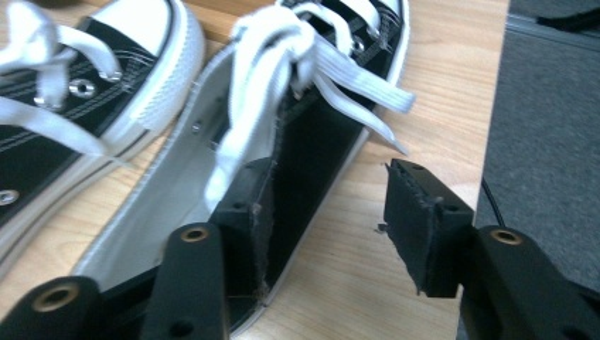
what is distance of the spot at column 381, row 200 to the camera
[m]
It's 0.18 m away.

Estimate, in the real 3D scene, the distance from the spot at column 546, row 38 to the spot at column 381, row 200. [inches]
48 in

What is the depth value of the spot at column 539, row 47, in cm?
The depth is 99 cm.

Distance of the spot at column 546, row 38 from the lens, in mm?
1004 mm.

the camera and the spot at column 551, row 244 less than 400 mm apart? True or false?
False

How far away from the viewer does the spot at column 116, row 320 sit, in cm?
It's 6 cm away.

